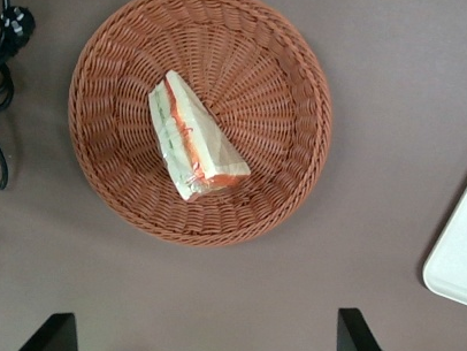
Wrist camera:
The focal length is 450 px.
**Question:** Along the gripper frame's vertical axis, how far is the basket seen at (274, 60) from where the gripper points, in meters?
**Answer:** 0.116 meters up.

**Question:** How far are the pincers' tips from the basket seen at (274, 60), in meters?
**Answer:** 0.392 meters.

